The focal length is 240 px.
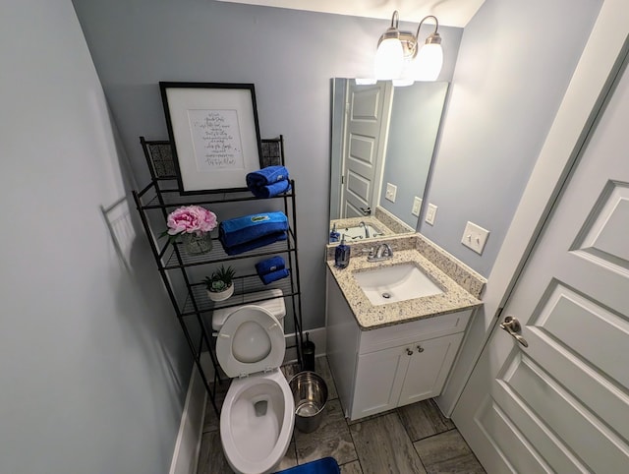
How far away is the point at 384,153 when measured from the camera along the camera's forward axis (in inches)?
54.2

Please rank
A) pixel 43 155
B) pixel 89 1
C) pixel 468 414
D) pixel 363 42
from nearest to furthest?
pixel 43 155 → pixel 89 1 → pixel 363 42 → pixel 468 414

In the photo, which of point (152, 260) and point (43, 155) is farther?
point (152, 260)

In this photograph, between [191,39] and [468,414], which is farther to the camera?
[468,414]

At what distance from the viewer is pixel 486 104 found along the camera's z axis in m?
1.02

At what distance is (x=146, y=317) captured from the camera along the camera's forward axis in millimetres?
1053

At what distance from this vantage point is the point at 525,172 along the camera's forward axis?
91cm

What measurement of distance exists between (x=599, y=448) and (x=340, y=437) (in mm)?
1101

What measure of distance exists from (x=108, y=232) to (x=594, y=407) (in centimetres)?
176

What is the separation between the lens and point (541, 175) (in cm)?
84

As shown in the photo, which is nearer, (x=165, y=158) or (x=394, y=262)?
(x=165, y=158)

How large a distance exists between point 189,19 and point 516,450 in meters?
2.26

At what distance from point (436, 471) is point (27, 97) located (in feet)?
7.15

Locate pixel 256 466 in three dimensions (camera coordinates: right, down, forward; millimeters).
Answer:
(-244, 958, 1001)

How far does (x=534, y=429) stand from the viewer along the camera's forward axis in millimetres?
991

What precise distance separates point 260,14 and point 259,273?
3.74ft

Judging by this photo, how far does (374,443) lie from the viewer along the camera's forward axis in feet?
4.50

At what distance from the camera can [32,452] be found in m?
0.49

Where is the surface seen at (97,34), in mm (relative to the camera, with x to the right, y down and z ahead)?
(-772, -719, 854)

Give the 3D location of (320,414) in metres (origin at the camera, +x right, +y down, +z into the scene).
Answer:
(0.04, 1.01, 1.36)

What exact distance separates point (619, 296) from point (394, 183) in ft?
3.24

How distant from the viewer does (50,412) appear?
54 centimetres

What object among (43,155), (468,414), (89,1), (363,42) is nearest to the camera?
(43,155)
